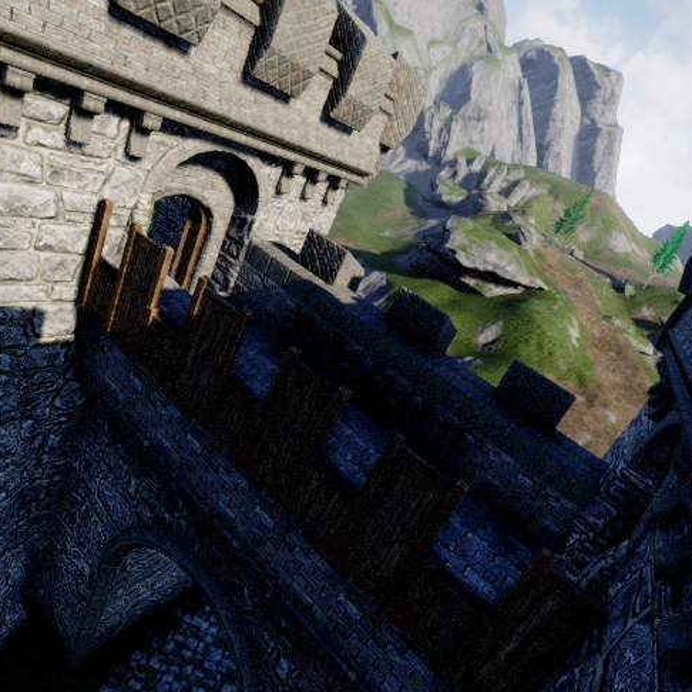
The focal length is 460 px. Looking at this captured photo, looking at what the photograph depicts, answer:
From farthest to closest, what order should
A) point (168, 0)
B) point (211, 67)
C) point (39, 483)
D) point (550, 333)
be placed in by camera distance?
point (550, 333)
point (39, 483)
point (211, 67)
point (168, 0)

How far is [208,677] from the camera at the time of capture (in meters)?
14.0

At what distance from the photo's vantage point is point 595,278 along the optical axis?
2510 inches

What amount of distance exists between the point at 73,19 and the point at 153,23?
1.05m

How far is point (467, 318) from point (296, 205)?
116ft

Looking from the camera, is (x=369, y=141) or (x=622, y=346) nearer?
(x=369, y=141)

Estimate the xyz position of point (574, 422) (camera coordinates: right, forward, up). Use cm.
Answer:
(1742, 3383, -570)

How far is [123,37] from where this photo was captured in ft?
22.8

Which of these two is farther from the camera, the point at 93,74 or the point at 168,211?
the point at 168,211

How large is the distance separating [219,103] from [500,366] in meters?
33.7

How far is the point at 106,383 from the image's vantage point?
31.8ft

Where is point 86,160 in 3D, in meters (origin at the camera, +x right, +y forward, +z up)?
(-4.48, 8.07, 3.25)

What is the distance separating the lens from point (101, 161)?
827 cm

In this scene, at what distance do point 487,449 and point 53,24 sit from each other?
9768 millimetres

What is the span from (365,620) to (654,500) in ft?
13.7

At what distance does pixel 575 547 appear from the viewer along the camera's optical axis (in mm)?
8296

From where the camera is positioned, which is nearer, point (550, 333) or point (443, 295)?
point (550, 333)

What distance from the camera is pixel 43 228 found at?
823 cm

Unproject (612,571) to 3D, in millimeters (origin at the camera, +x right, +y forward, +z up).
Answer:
(3053, 5114, -2557)

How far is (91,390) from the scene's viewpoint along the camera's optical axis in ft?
33.3

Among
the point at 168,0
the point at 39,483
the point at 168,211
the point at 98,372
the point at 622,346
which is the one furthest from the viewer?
the point at 622,346

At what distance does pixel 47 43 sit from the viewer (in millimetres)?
6316

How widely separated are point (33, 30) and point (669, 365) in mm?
10886
